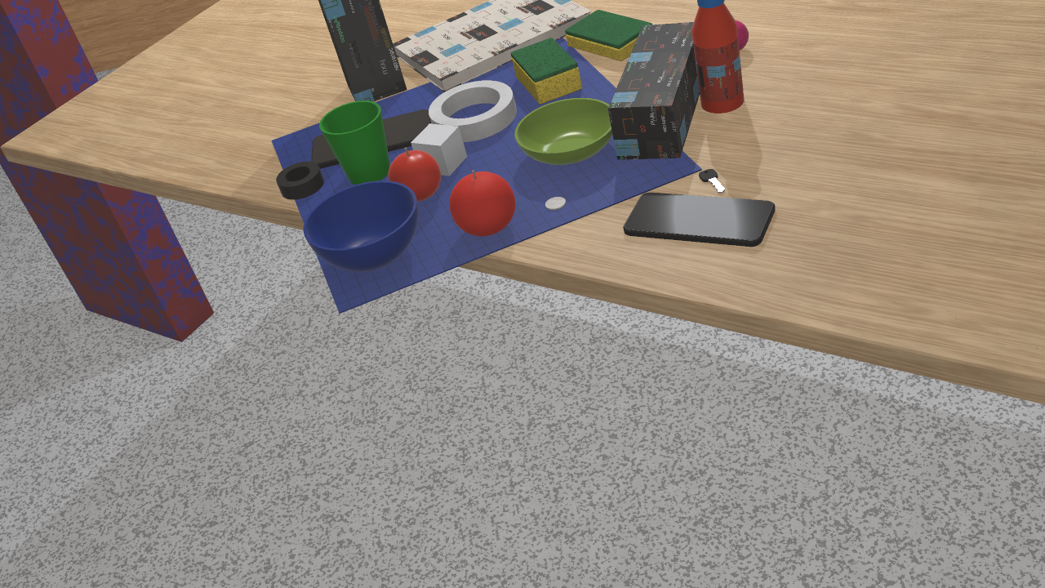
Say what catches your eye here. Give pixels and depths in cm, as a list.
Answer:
- key [712,179]: 119.7 cm
- bowl [363,225]: 124.9 cm

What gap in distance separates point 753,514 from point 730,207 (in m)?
0.867

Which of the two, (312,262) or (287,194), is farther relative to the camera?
(312,262)

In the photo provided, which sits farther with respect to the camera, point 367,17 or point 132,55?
point 132,55

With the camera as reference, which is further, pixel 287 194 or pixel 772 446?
pixel 772 446

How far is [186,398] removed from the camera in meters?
2.416

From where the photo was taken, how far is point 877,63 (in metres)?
1.314

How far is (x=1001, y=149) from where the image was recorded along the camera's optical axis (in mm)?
1134

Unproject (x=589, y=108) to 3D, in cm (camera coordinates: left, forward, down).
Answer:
(-7.9, 132.2, -22.0)

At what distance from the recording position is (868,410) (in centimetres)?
198.1

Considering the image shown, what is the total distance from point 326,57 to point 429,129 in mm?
405

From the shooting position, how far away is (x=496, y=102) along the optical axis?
142.5cm

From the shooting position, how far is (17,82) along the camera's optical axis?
2215mm

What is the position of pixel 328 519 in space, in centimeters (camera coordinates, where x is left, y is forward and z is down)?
(35.7, 205.2, 41.5)

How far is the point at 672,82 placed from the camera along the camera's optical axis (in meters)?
1.240

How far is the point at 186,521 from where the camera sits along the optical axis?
2.127m

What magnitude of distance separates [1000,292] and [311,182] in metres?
0.779

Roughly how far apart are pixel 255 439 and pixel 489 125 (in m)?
1.148
